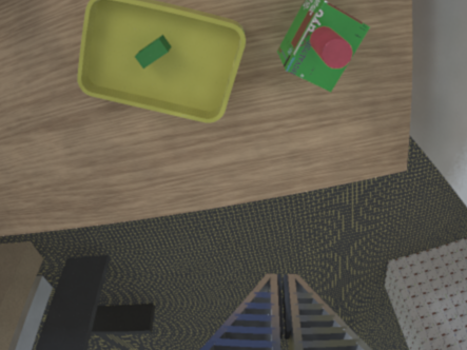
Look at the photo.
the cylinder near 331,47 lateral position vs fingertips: right by 68 millimetres
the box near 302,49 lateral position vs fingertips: right by 41 millimetres
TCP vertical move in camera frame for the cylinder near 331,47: up
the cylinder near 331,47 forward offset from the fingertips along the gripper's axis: 304 millimetres
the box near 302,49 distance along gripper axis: 372 millimetres
